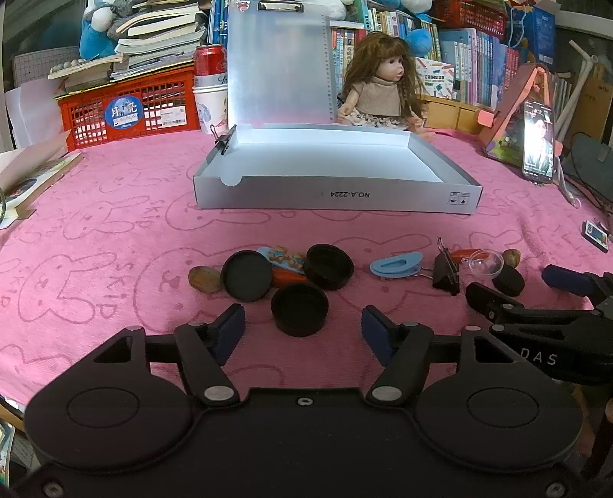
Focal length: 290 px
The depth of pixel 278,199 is 26.6 cm.
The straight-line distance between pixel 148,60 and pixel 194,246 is 50.2 cm.
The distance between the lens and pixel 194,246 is 22.3 cm.
